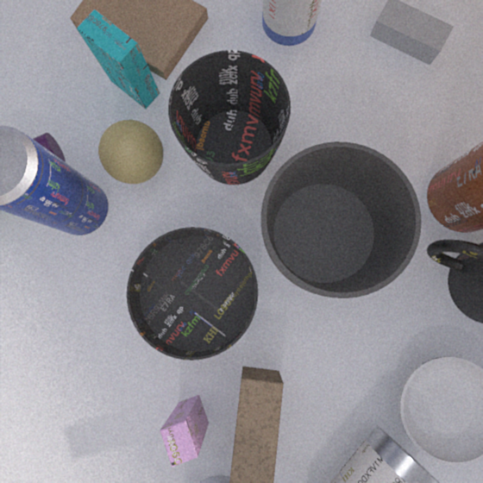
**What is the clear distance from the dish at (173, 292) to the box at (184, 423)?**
0.03 m

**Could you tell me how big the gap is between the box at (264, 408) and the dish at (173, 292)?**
0.02 m

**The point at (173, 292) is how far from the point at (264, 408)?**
0.13 m

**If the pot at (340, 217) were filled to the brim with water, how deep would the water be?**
0.07 m

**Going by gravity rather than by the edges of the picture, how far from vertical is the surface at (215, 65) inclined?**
4°

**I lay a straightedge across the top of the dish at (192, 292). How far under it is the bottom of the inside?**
0.03 m

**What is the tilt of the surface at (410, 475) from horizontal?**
9°

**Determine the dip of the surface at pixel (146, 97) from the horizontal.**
90°

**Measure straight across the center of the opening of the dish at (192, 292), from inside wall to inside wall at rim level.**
0.11 m

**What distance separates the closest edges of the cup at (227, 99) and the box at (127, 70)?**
0.05 m

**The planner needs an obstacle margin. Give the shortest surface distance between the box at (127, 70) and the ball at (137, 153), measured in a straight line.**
0.03 m

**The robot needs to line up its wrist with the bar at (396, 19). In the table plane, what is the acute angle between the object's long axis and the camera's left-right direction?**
29°

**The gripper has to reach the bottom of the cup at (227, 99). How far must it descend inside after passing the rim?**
0.08 m

